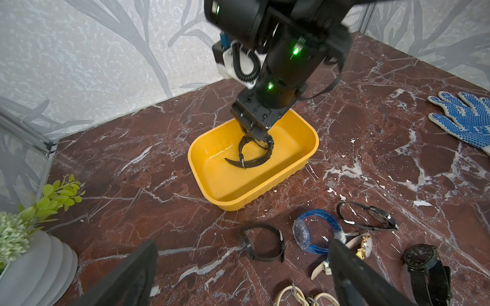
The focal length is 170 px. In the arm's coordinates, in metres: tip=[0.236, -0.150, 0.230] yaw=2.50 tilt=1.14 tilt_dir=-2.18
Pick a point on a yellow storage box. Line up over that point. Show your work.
Yellow storage box: at (206, 190)
Where the gripper would land: (254, 280)
Gap right in the picture: about -0.079 m
Gap up in the picture: about 0.119 m
Picture right, in the arm's axes = (cos(yaw), sin(yaw)) = (cos(2.50), sin(2.50)) = (-0.801, 0.598)
Picture up, in the arm's axes = (-sin(yaw), cos(yaw)) = (-0.598, -0.801)
Move = gap right * picture right + gap up * picture up = -0.079 * (-0.801, 0.598) + 0.119 * (-0.598, -0.801) = (-0.008, -0.143) m
New position = tip + move = (0.236, -0.150) + (-0.008, -0.143) = (0.228, -0.293) m
Length of the move = sqrt((-0.008)^2 + (-0.143)^2) = 0.143 m
Lined up before moving (within 0.02 m)? 0.143 >= 0.02, so no
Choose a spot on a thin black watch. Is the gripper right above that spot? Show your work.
Thin black watch: at (262, 245)
Where the gripper would land: (254, 280)
Gap right in the picture: about 0.016 m
Gap up in the picture: about 0.047 m
Picture right, in the arm's axes = (cos(yaw), sin(yaw)) = (cos(2.50), sin(2.50)) = (-0.801, 0.598)
Picture up, in the arm's axes = (-sin(yaw), cos(yaw)) = (-0.598, -0.801)
Move = gap right * picture right + gap up * picture up = 0.016 * (-0.801, 0.598) + 0.047 * (-0.598, -0.801) = (-0.041, -0.028) m
New position = tip + move = (0.236, -0.150) + (-0.041, -0.028) = (0.195, -0.178) m
Length of the move = sqrt((-0.041)^2 + (-0.028)^2) = 0.050 m
Lined up (within 0.02 m)? 0.050 >= 0.02, so no
